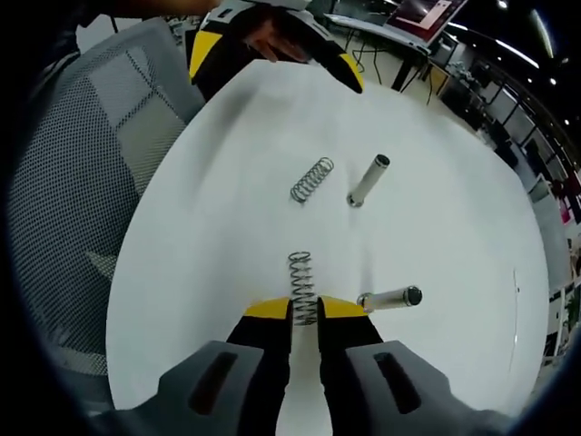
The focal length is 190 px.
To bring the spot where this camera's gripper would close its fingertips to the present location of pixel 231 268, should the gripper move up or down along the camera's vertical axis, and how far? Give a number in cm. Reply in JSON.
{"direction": "up", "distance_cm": 2.4}

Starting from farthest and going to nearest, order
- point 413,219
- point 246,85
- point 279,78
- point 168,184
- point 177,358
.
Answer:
1. point 279,78
2. point 246,85
3. point 413,219
4. point 168,184
5. point 177,358

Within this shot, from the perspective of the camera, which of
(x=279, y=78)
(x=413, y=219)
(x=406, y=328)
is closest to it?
(x=406, y=328)

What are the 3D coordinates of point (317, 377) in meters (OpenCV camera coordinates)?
(0.013, 0.112, 0.097)

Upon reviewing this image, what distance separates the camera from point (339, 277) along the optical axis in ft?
0.447

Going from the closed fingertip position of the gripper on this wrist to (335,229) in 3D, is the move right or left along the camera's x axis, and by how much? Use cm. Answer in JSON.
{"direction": "right", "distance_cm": 2.7}

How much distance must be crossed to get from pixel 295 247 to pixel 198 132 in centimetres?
17.6

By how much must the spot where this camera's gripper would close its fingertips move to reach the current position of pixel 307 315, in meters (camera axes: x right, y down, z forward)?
(0.002, 0.007, -0.006)

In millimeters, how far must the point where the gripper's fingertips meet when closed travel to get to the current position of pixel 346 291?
33

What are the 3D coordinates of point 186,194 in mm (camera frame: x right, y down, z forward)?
(-99, -18, 150)

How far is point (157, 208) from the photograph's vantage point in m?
0.139

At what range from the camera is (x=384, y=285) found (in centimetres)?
13.7

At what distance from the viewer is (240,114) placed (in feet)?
0.707

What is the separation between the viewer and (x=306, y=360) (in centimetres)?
10.4

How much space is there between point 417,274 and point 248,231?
153 millimetres

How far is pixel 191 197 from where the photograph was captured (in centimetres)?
14.9

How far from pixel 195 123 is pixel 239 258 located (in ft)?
0.603

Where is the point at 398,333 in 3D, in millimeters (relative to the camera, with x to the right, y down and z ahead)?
(81, 95, 118)

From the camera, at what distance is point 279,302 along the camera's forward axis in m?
0.103

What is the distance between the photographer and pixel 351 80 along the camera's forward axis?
15.5cm

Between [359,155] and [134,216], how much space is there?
247 millimetres

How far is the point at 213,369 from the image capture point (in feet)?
0.136

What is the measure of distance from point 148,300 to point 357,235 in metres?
0.178

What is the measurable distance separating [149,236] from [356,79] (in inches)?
9.52

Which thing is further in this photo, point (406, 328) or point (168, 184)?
point (168, 184)

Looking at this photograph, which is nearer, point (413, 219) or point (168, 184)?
point (168, 184)
